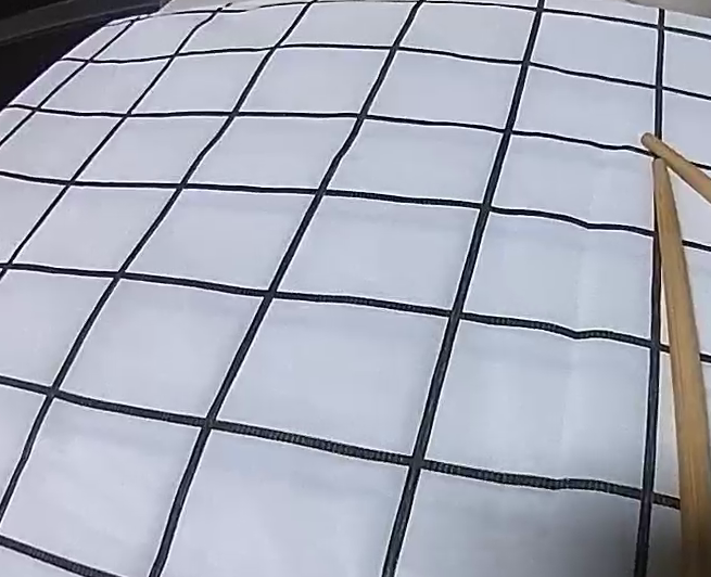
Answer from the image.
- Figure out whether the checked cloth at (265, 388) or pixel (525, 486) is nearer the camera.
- pixel (525, 486)
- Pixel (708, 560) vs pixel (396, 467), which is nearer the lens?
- pixel (708, 560)
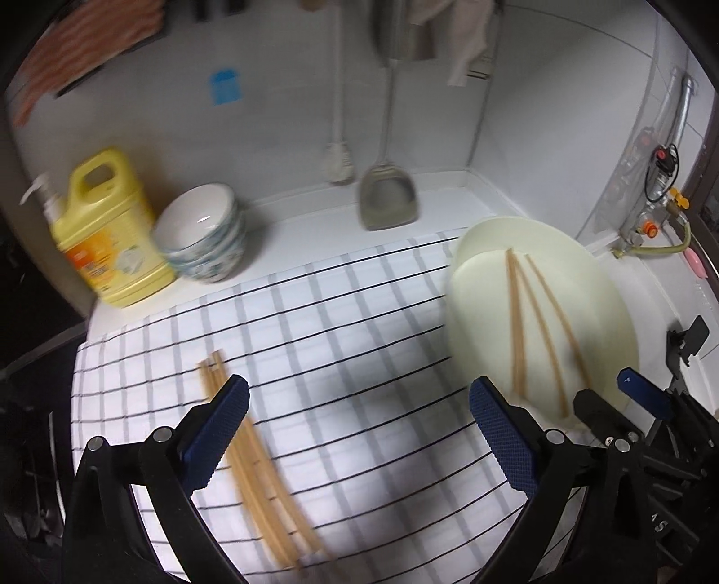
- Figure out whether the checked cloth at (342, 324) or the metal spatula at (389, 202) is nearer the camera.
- the checked cloth
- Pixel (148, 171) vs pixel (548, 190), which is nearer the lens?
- pixel (148, 171)
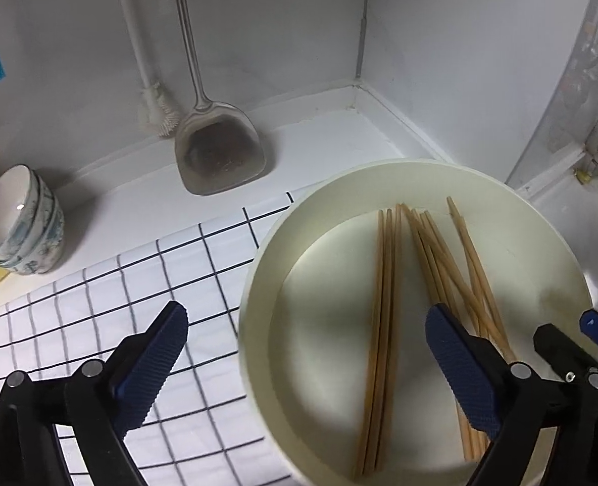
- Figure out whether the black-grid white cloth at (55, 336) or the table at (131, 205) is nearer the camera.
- the black-grid white cloth
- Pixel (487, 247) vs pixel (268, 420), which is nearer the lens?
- pixel (268, 420)
